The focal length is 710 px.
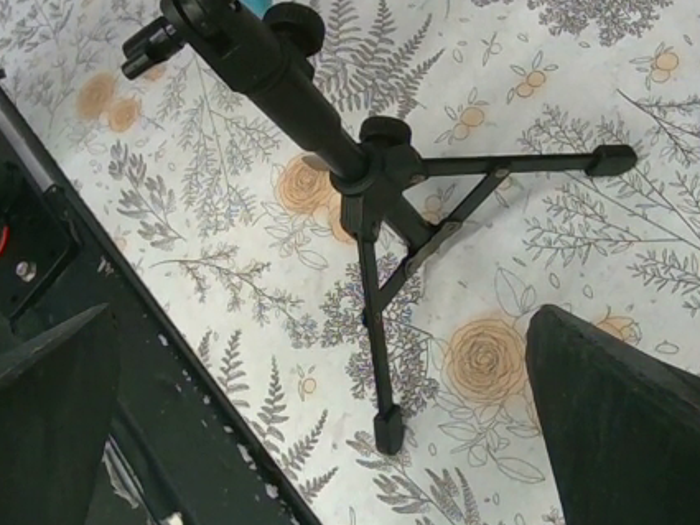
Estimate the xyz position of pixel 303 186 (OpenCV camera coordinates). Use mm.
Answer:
(-27, -43, 405)

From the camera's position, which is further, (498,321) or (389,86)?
(389,86)

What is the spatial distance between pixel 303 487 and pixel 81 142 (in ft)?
1.008

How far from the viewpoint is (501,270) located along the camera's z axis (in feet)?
1.107

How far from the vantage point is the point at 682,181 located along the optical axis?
0.314 m

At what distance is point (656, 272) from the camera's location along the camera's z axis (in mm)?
307

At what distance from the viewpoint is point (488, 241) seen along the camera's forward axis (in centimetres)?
34.5

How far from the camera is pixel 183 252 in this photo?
0.428m

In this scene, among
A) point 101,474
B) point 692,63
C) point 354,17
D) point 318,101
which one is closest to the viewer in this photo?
point 318,101

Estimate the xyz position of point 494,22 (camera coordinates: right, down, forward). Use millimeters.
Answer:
(79, -131, 385)

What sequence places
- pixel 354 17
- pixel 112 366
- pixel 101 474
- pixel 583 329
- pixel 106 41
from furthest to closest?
pixel 106 41 > pixel 354 17 > pixel 101 474 > pixel 112 366 > pixel 583 329

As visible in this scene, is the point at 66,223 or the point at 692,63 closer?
the point at 692,63

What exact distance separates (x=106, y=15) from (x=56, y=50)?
0.053 m

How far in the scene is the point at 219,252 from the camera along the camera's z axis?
415 millimetres

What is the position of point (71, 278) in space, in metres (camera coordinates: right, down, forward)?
(-0.183, 0.011, 0.461)

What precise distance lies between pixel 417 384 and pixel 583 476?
0.716 feet

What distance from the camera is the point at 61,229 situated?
47.1 cm

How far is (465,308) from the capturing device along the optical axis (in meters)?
0.339

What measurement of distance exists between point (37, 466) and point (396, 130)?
213mm

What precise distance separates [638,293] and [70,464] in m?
0.253

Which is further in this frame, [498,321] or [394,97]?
[394,97]

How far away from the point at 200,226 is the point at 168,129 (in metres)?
0.084

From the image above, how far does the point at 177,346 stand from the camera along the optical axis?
1.331 ft
